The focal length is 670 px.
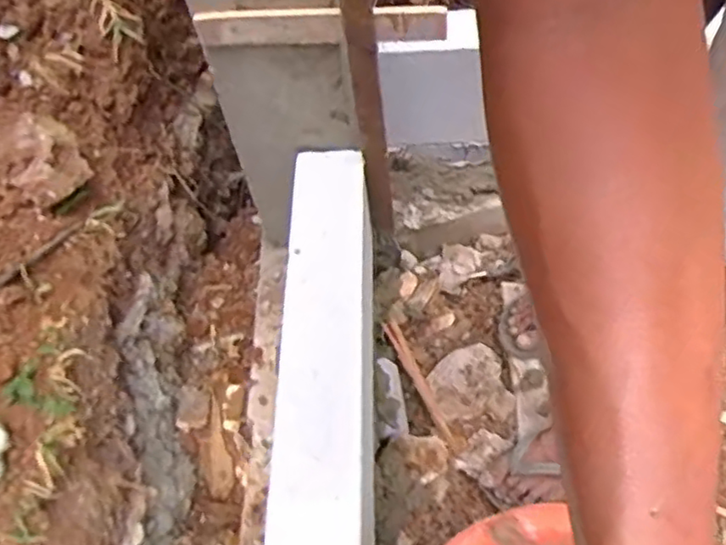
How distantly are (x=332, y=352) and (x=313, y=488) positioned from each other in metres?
0.157

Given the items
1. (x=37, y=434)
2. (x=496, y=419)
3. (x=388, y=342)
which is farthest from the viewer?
(x=388, y=342)

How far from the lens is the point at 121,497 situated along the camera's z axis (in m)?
0.882

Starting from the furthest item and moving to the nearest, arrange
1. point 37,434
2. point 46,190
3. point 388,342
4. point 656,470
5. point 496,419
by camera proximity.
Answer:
point 388,342
point 496,419
point 46,190
point 37,434
point 656,470

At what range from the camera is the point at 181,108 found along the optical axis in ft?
4.398

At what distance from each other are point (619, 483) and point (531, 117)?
0.127 metres

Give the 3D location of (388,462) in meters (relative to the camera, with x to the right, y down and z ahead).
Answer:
(0.040, 0.287, 1.005)

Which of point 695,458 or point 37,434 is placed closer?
point 695,458

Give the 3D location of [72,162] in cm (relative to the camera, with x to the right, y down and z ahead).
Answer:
(-39.6, -15.0, 95.1)

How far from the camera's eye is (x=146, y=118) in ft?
3.911

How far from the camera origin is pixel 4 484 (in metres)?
0.730

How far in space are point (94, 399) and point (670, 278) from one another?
80.3cm

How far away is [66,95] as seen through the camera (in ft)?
3.496

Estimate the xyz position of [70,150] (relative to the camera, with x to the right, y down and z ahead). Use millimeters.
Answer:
(-399, -166, 952)

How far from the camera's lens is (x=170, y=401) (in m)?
1.138

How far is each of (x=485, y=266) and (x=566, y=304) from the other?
1.030 meters

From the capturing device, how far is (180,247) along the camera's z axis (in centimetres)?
126.9

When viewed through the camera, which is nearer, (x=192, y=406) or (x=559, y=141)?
(x=559, y=141)

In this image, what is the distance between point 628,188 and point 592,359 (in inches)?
2.35

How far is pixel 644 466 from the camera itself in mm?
216

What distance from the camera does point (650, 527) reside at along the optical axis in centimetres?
21.3

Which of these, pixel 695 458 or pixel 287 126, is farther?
pixel 287 126

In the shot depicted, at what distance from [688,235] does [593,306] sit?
1.69 inches
